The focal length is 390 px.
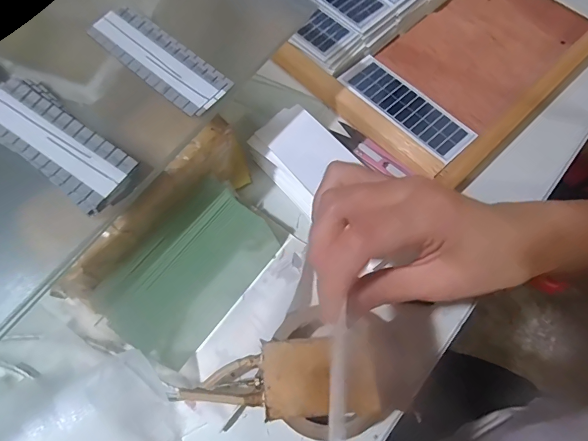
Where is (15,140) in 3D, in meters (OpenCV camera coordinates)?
(-0.191, -0.055, 0.268)

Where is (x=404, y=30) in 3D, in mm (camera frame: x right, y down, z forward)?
(129, -221, 459)

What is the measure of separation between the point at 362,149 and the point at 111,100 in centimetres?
23.3

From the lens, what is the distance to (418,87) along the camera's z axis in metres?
0.425

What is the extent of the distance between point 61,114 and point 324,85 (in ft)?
0.826

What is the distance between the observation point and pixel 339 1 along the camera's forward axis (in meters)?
0.431

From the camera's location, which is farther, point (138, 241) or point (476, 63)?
point (476, 63)

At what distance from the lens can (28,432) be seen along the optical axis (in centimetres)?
27.0

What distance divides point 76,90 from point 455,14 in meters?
0.425

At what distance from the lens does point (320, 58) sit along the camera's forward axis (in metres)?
0.410

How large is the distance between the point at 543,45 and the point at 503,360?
0.846m

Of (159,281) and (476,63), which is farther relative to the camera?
(476,63)

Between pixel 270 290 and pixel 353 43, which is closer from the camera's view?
pixel 270 290

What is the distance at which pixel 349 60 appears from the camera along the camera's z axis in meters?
0.419

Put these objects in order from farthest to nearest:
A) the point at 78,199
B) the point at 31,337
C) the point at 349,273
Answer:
the point at 31,337, the point at 78,199, the point at 349,273

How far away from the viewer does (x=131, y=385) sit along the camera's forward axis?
0.953 feet

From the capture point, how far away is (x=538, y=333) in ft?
3.423

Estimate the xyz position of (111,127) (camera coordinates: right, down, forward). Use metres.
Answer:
(-0.136, -0.069, 0.293)

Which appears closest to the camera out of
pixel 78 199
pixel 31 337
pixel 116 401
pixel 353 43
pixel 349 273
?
pixel 349 273

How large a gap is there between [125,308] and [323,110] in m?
0.272

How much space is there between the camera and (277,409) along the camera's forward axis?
0.261 meters

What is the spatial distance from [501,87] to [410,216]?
12.33 inches

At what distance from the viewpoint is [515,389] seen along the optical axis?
0.485 meters
